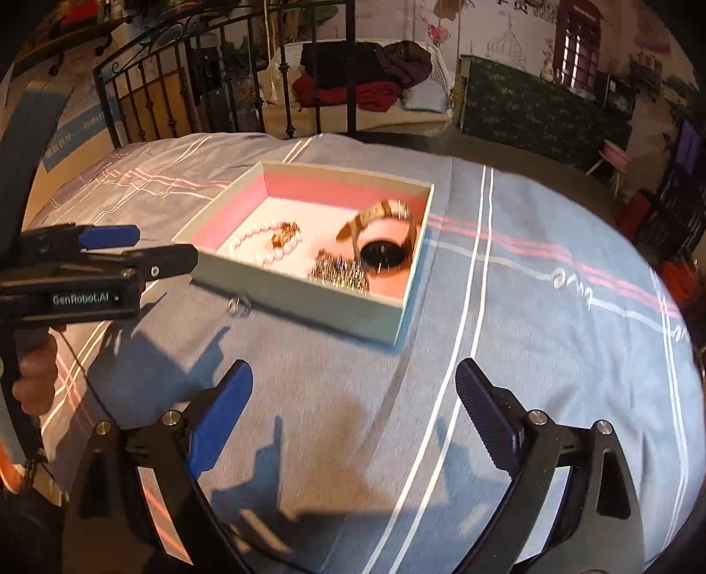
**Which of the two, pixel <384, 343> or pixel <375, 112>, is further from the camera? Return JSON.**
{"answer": "pixel <375, 112>"}

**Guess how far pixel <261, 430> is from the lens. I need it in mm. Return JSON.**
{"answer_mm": 144}

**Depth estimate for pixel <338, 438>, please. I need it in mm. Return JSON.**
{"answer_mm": 144}

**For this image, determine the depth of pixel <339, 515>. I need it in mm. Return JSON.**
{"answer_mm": 111}

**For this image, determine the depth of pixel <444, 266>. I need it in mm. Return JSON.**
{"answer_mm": 238}

